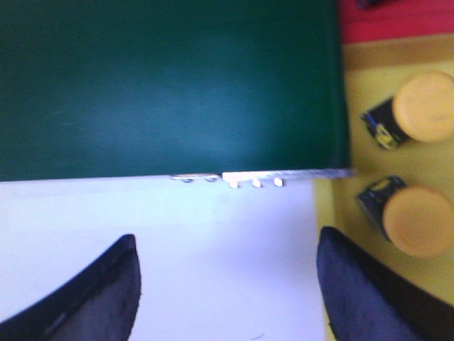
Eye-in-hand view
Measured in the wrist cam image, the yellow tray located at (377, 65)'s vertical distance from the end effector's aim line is 1.8 in up.
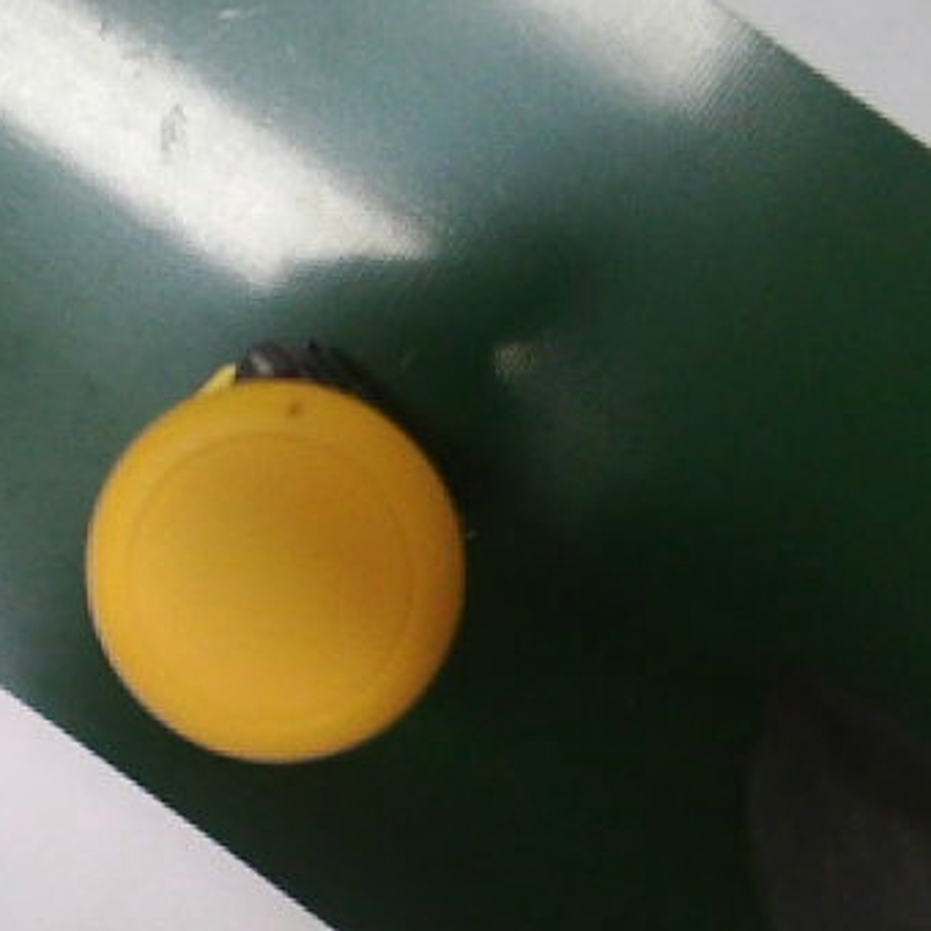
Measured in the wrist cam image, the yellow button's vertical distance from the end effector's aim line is 0.9 in up.
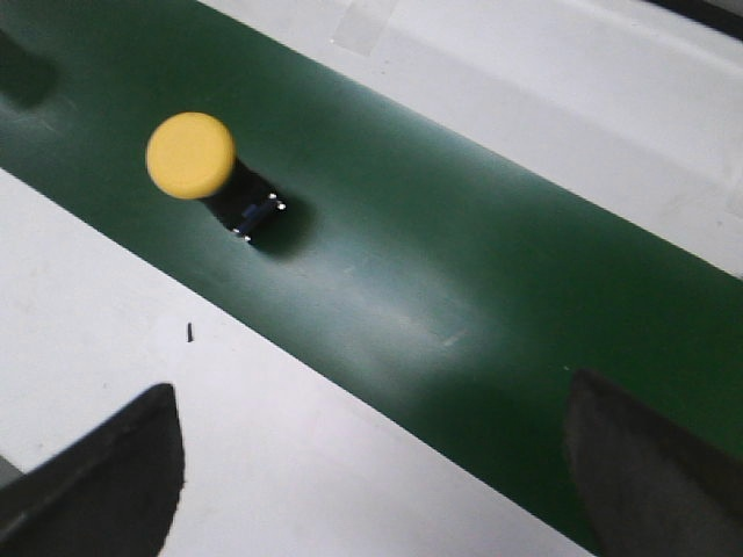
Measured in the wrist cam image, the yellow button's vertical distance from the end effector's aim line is 1.5 in up.
